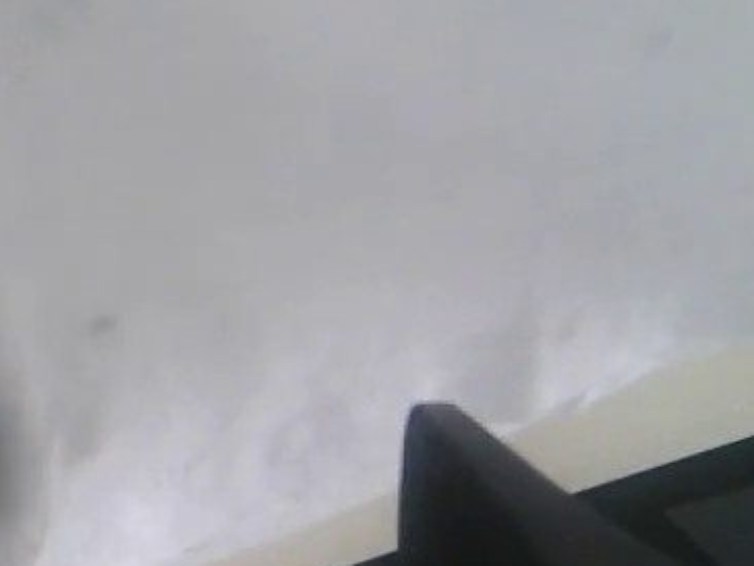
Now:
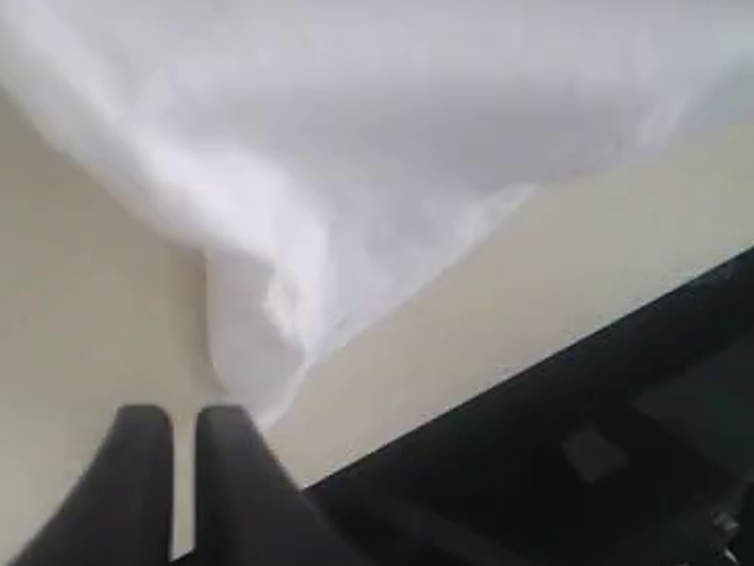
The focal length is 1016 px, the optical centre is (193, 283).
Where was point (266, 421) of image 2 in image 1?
[337, 460]
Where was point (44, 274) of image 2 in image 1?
[124, 151]
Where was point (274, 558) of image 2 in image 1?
on the gripper
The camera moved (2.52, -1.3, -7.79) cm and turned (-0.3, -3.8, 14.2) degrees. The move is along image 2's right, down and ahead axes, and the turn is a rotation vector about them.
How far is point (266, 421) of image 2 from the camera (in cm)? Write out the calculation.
Match in image 1: (337, 460)
Lens distortion: small
With the camera's turn undone = (337, 460) rotated by (0.3, 3.8, -14.2) degrees = (445, 407)
Shift in x = 445 - 266 = 179 px
Pixels from centre = 445 - 193 = 252 px
Depth = (focal length * move right - pixels from centre * move ahead) / shift = (1016 * 2.52 - 252 * (-7.79)) / 179 = (2560.32 - (-1963.08)) / 179 = 4523.4 / 179 = 25.3 cm
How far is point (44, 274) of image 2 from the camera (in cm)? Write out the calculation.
Match in image 1: (124, 151)
Lens distortion: small
With the camera's turn undone = (124, 151) rotated by (0.3, 3.8, -14.2) degrees = (160, 159)
Shift in x = 160 - 44 = 116 px
Pixels from centre = 160 - 193 = -33 px
Depth = (focal length * move right - pixels from centre * move ahead) / shift = (1016 * 2.52 - (-33) * (-7.79)) / 116 = (2560.32 - 257.07) / 116 = 2303.25 / 116 = 19.9 cm
